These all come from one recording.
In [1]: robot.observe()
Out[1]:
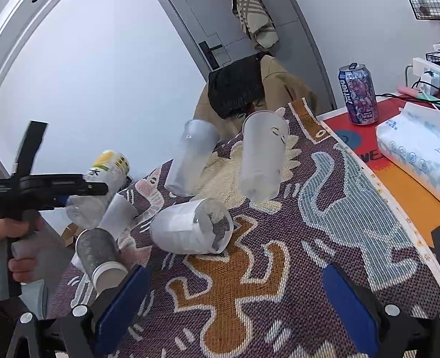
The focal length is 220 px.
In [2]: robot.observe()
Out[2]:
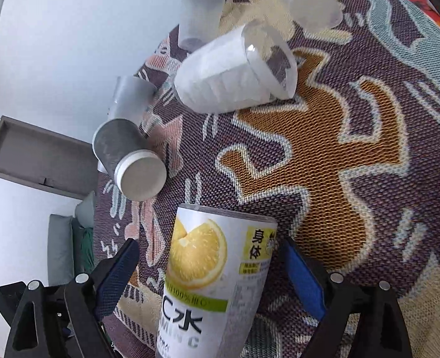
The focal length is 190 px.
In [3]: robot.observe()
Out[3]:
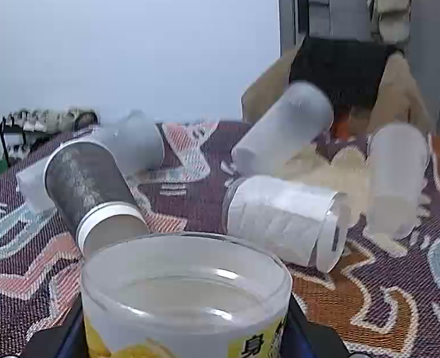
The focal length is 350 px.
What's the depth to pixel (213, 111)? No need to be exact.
It's 182 cm away.
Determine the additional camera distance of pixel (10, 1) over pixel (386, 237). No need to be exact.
136 cm.
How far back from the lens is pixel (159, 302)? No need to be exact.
The depth is 8 cm.
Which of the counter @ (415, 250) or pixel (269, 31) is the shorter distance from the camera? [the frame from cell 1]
Looks like the counter @ (415, 250).
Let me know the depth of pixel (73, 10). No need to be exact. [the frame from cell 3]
About 169 cm.
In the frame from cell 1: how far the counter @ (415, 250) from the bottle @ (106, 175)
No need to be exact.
Somewhere around 40 cm.
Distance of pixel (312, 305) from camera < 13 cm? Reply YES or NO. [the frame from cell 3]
NO
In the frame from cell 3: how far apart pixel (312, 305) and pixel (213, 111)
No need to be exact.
164 cm
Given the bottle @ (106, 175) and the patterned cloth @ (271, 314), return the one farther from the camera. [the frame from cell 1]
I think the bottle.
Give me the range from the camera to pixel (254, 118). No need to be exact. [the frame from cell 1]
Maybe 38 cm.
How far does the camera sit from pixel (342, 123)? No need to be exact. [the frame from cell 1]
Its depth is about 40 cm.
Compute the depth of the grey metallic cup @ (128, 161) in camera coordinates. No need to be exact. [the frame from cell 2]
Depth: 19 cm.
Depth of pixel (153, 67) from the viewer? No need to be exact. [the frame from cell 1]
It's roughly 149 cm from the lens.
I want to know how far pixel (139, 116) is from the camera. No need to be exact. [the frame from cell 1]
About 169 cm.
